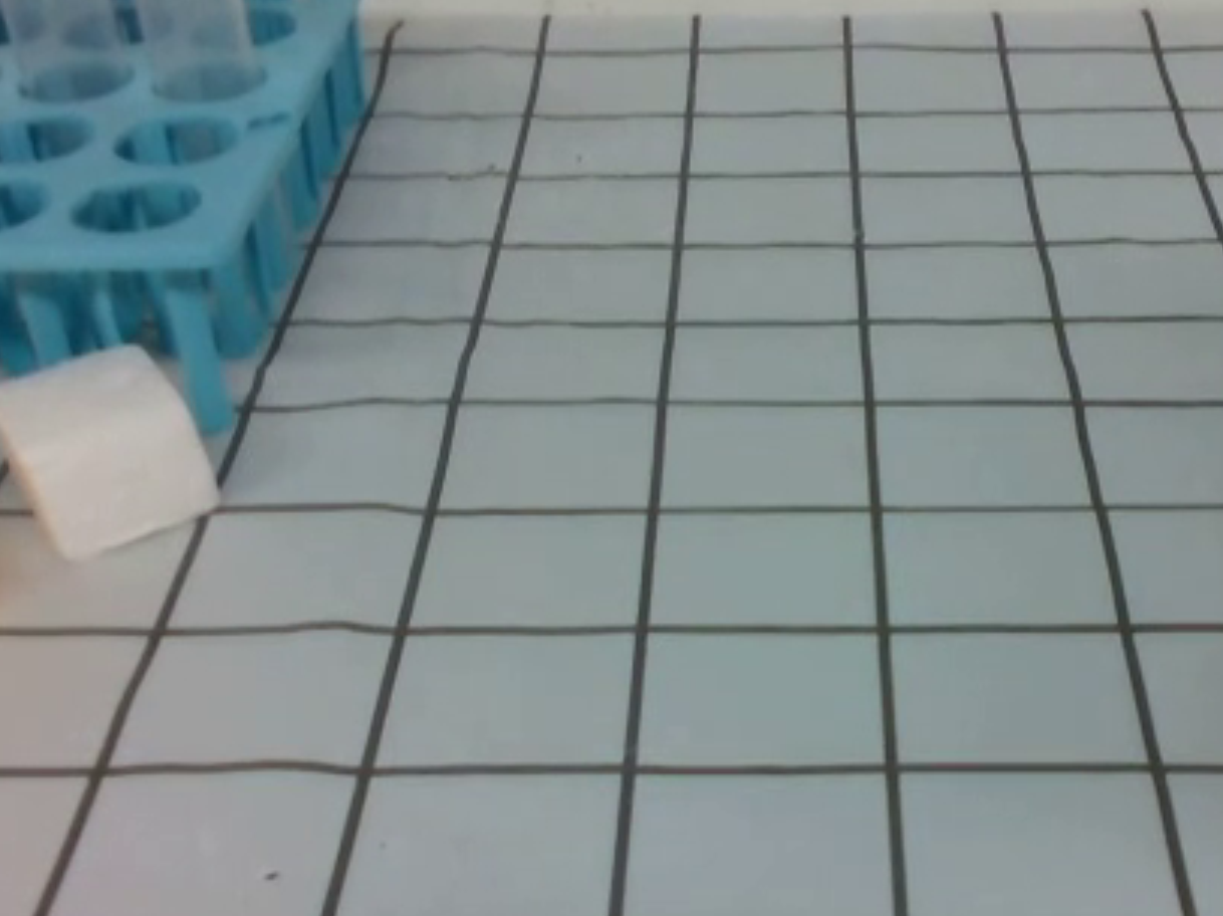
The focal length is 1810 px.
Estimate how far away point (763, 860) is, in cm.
31.1
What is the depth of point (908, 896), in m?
0.306
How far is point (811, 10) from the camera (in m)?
0.563
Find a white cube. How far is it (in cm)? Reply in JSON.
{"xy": [106, 456], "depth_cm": 35.5}
